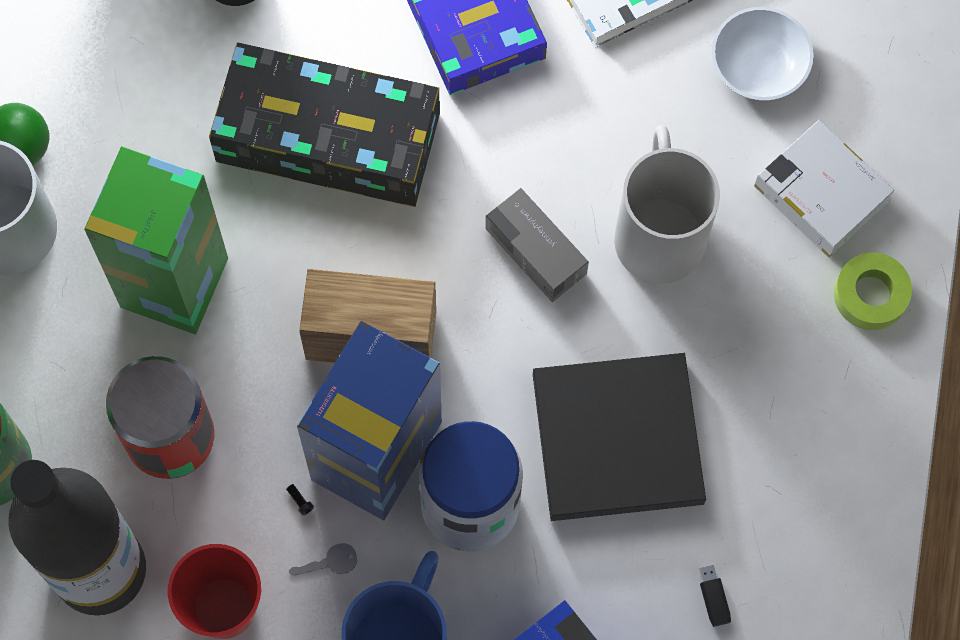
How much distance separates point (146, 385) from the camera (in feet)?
5.819

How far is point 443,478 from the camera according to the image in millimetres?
1737

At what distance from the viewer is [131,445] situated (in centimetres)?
177.2

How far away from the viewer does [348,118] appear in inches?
74.72

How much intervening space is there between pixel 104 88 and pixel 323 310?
31.3 centimetres

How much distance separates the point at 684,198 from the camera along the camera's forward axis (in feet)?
6.295

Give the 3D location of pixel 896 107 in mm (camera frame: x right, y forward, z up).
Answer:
(360, 1969, 184)

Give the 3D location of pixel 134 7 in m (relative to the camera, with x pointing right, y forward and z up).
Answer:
(-0.302, 1.992, 0.273)

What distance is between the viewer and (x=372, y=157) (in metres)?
1.888

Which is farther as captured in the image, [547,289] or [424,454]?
[547,289]

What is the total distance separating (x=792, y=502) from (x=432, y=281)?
346 millimetres

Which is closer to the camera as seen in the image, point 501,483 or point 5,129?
point 501,483

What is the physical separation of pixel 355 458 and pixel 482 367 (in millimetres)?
232

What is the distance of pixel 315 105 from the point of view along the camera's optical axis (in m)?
1.901

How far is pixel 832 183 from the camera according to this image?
1.918 meters

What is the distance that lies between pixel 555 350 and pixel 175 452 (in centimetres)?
33.1

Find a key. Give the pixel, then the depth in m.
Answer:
[332, 561], 1.841 m

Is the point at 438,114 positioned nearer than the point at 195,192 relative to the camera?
No

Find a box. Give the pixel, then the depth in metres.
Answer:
[158,239], 1.720 metres
